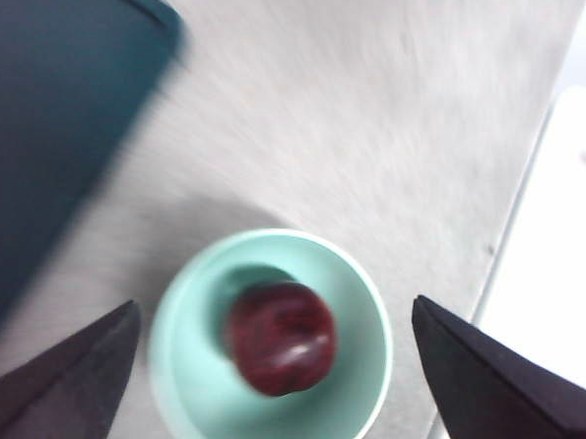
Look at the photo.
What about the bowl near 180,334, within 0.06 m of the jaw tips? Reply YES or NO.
NO

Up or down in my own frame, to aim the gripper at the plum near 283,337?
down

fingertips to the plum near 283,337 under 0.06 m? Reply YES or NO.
NO

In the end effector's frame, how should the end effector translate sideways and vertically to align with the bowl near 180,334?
0.054 m to the left and 0.081 m down

